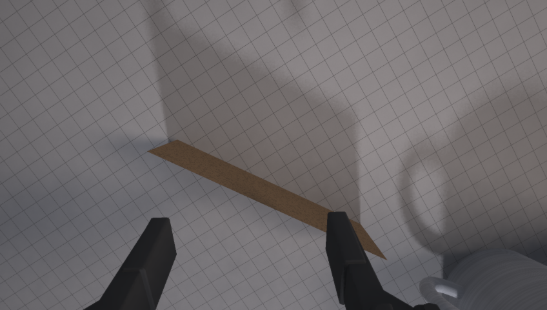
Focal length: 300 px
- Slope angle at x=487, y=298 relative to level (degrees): 85°
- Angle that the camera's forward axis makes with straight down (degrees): 10°
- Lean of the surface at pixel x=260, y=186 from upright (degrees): 0°
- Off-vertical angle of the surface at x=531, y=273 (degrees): 5°
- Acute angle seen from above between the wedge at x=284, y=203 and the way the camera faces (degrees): 62°
